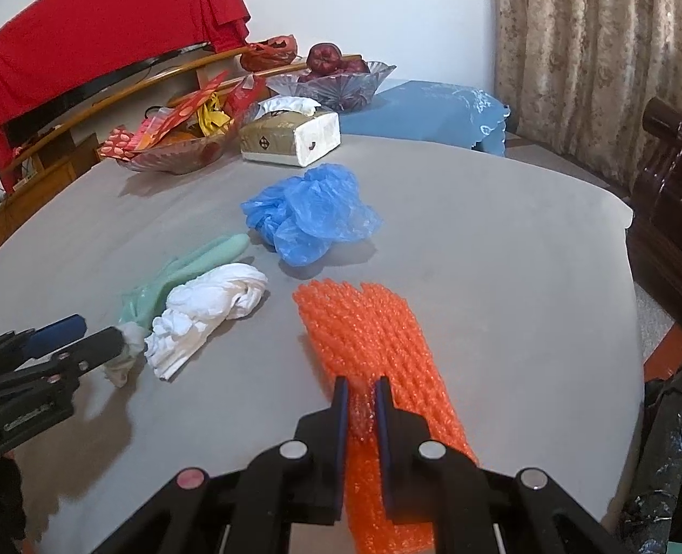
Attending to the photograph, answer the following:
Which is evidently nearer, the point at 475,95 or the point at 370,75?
the point at 370,75

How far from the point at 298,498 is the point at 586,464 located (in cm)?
14.8

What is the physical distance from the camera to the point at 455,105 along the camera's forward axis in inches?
25.21

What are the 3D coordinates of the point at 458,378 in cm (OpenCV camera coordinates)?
(6.3, 5.4, 16.5)

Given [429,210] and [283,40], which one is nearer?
[429,210]

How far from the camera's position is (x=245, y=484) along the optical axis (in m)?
0.061

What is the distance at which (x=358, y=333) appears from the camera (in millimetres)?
144

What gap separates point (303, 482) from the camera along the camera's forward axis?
0.219 ft

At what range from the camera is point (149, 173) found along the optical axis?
53.8cm

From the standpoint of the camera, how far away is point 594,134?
4.419ft

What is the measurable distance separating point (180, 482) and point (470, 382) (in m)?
0.149

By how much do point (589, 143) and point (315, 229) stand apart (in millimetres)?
2008

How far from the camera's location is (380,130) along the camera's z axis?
489mm

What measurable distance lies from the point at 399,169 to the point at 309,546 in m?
0.358

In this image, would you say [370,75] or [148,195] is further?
[370,75]

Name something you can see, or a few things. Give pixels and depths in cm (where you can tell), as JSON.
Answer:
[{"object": "glass fruit bowl", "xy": [333, 78]}, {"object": "orange foam net", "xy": [376, 342]}, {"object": "glove", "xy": [181, 272], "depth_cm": 21.7}]

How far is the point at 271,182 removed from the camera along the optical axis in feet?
1.258

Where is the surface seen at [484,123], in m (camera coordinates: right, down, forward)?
(0.369, -0.415, 0.750)
